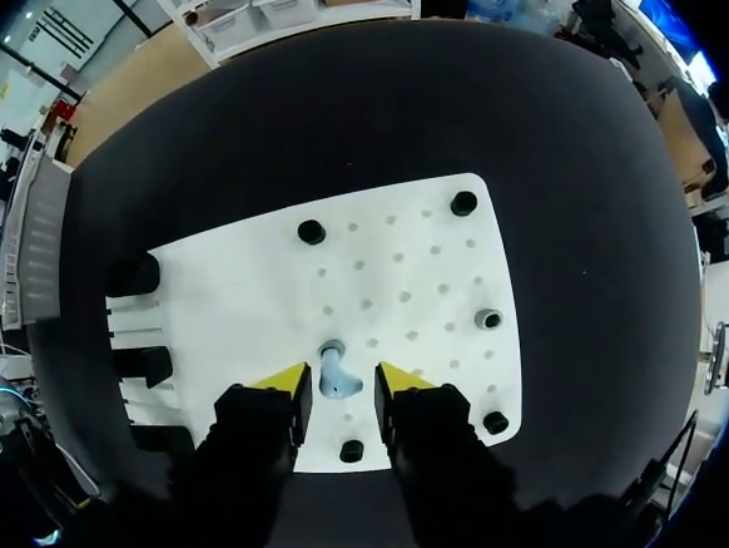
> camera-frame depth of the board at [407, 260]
5.2 in
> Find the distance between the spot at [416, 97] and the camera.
5.7 in
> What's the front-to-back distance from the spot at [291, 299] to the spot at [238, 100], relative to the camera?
0.9 in
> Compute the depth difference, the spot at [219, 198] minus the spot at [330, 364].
1.7 in
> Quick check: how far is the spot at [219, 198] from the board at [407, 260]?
4.9 in
